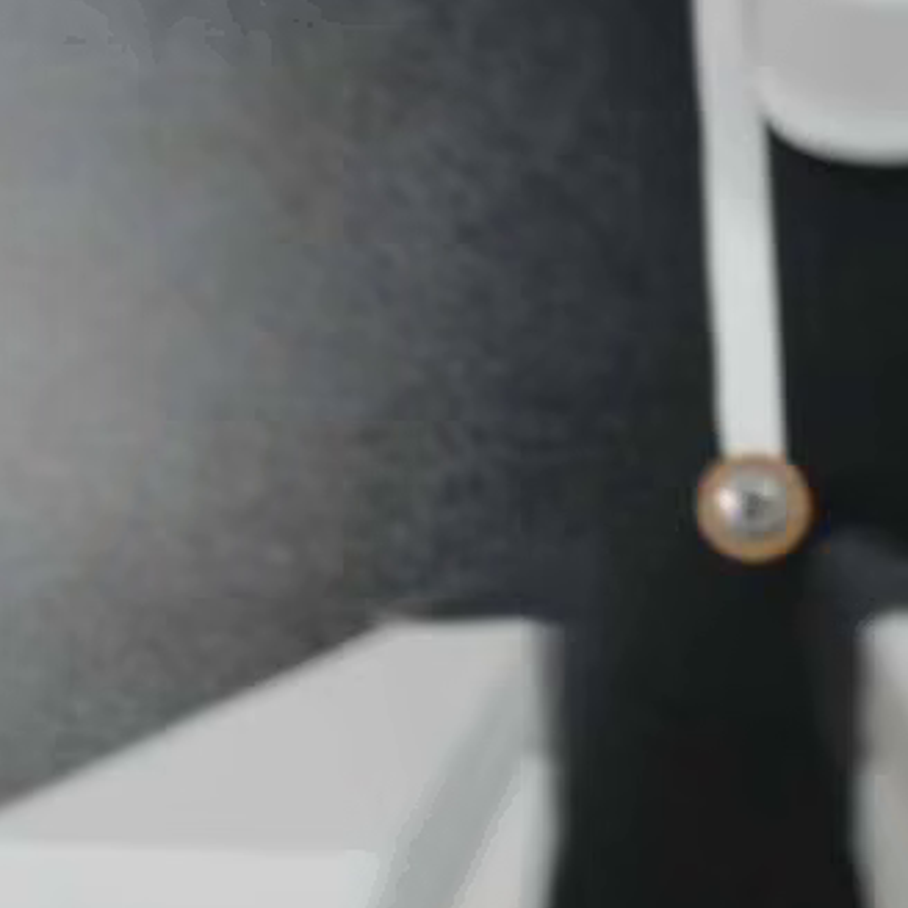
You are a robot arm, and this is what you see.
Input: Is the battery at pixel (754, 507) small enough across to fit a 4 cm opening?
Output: yes
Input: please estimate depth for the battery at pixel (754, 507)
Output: 23.1 cm
